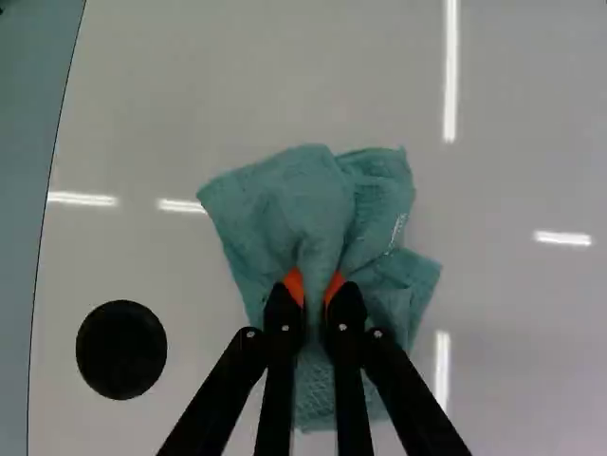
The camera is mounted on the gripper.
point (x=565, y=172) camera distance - 21.1 centimetres
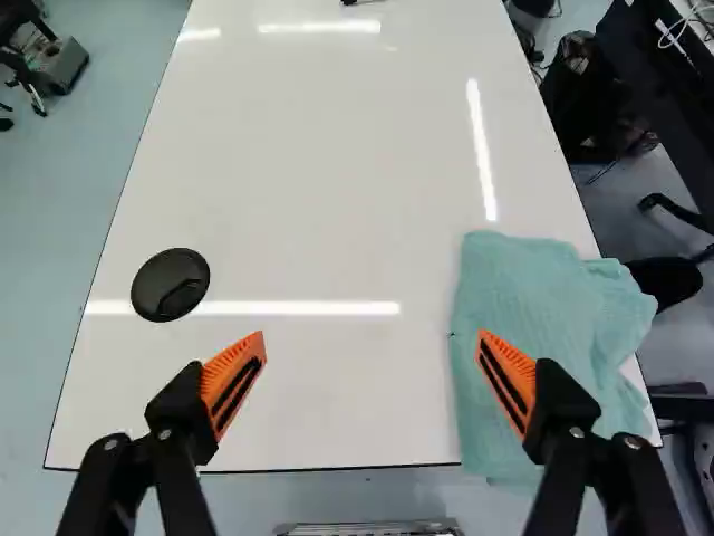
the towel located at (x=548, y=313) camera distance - 25.5 centimetres
